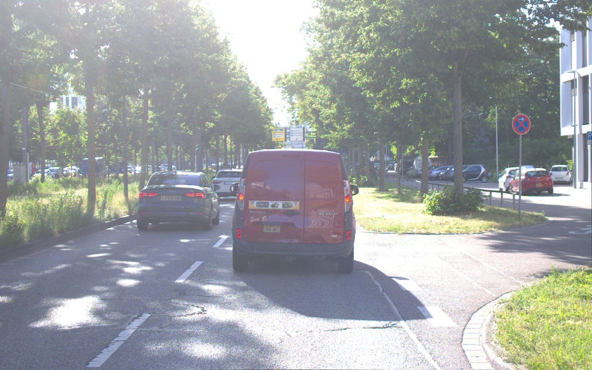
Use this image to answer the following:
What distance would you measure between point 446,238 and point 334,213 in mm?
8398

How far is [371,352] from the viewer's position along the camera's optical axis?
876 cm

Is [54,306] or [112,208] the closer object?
[54,306]

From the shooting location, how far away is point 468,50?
32268 millimetres

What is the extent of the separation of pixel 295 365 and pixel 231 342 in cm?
107

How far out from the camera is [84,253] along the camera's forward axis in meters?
17.9

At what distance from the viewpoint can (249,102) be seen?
78057mm

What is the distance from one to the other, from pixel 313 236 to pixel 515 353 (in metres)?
6.07

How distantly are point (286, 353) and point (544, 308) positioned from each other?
135 inches

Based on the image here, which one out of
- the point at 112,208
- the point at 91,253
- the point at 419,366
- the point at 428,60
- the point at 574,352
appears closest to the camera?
the point at 574,352

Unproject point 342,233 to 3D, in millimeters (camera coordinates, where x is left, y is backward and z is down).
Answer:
(-646, -14188, 695)

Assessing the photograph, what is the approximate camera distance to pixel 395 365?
8252mm

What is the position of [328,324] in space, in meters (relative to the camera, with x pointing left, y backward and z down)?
(-0.34, -10.29, 1.39)

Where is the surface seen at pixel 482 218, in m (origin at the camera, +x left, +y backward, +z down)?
(-5.03, -28.16, 0.99)

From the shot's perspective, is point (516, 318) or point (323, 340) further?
point (516, 318)

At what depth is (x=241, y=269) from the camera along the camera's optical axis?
570 inches

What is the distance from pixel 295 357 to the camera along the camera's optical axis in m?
8.49

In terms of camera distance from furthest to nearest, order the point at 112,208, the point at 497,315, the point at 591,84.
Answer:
the point at 591,84, the point at 112,208, the point at 497,315

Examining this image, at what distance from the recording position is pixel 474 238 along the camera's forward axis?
2214cm

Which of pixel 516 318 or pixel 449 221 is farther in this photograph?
pixel 449 221

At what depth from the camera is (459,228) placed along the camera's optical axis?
23967 mm

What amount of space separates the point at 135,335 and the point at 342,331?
1.93 metres

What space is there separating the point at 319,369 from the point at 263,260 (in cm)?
666
